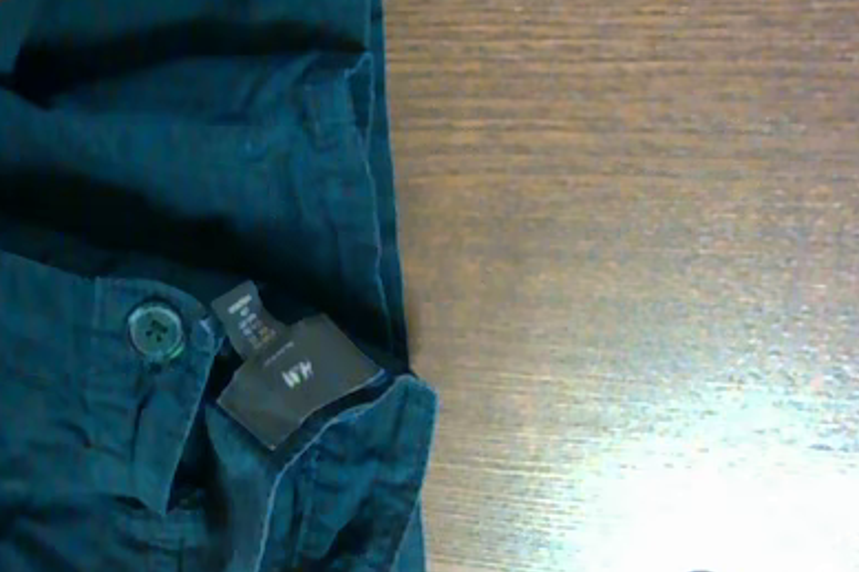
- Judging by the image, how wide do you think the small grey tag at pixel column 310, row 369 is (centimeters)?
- ~2.4 cm
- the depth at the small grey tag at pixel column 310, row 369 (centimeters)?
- ~21.3 cm
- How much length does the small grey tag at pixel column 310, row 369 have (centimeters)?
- ~4.1 cm
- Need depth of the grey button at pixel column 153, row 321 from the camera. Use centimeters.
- ~21.7 cm
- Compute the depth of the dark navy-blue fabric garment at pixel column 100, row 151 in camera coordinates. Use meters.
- ~0.237 m
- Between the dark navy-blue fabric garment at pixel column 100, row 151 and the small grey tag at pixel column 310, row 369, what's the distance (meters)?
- ~0.103 m
